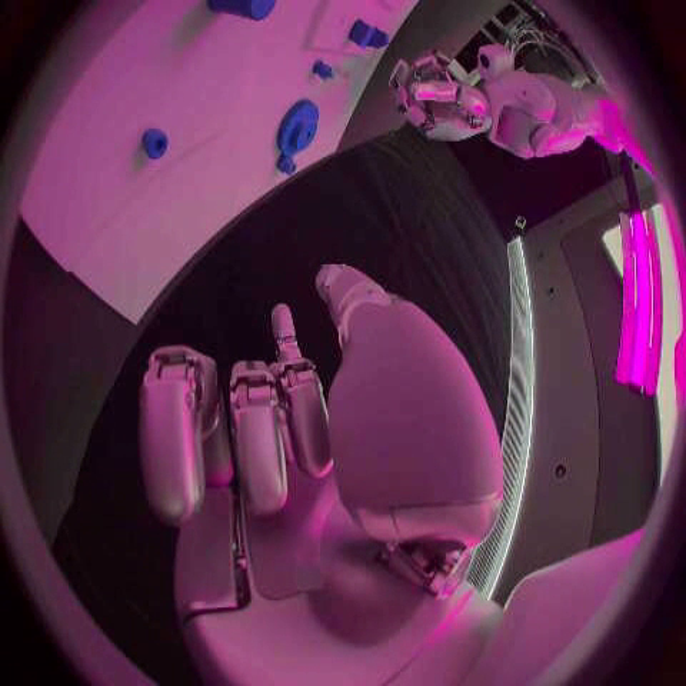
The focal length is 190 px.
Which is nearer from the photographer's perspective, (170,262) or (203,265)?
(170,262)

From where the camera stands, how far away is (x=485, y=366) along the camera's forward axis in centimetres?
116.8

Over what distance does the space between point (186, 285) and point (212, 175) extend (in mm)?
111

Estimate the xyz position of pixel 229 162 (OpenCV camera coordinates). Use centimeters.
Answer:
(-10.1, -13.3, 13.2)

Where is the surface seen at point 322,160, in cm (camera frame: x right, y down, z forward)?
(-3.0, -26.5, 29.4)

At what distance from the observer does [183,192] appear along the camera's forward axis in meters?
0.108

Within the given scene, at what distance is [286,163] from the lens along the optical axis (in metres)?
0.196

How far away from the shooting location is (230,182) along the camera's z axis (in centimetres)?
15.3

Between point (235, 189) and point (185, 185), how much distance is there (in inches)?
2.77

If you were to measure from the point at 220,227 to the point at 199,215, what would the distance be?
4.7 cm

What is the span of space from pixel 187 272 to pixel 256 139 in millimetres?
139

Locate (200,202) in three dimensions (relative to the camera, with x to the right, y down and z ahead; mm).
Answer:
(-128, -104, 134)

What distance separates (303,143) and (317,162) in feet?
0.415

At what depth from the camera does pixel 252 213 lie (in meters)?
0.233

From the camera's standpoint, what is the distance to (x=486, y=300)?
128.3cm

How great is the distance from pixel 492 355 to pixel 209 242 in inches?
69.07

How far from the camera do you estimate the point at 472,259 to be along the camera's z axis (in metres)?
1.213

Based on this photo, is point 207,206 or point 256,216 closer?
point 207,206

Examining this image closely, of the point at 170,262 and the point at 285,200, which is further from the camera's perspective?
the point at 285,200

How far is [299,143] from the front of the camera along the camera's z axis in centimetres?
17.4

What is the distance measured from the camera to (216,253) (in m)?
0.207
